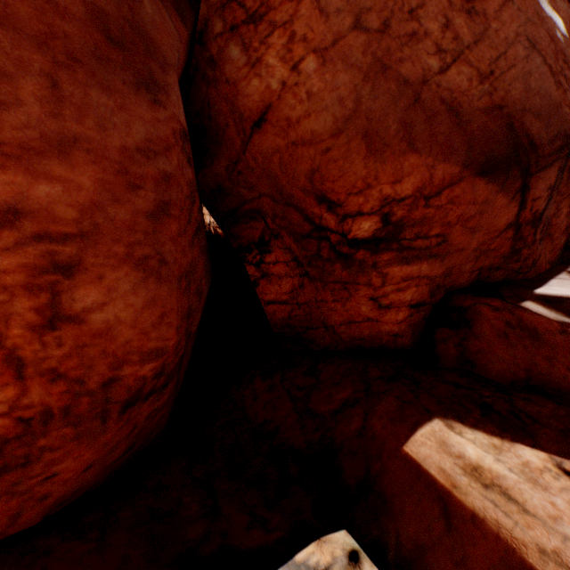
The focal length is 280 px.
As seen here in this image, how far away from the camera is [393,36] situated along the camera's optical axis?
16.5 feet

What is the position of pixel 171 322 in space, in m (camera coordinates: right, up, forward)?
(-1.51, -0.50, 3.78)

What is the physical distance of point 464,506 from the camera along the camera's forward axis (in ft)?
12.4

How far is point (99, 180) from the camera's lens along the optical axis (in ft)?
9.32

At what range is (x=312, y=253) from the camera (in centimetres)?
657

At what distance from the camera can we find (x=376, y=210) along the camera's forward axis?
5.52m

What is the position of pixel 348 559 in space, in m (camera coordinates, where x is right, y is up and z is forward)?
(0.78, -3.35, 3.47)

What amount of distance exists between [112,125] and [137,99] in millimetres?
447

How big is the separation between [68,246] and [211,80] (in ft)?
15.9

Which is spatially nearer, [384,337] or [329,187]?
[329,187]

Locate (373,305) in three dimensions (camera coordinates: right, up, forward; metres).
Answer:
(2.06, -0.49, 6.64)

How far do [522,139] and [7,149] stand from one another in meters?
7.75

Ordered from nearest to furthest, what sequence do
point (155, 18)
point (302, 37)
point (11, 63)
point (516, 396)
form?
point (11, 63) → point (155, 18) → point (302, 37) → point (516, 396)

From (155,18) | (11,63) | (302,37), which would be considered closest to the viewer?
(11,63)

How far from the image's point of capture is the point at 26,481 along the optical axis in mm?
2918

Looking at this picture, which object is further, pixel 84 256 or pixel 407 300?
pixel 407 300

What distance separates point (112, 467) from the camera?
3938mm

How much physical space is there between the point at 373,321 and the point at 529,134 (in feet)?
15.8

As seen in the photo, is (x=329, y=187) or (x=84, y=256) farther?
(x=329, y=187)

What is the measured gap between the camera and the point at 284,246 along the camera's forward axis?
6645 mm

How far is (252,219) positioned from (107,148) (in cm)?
381

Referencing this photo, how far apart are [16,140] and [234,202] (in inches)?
174

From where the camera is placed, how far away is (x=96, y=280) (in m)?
2.93
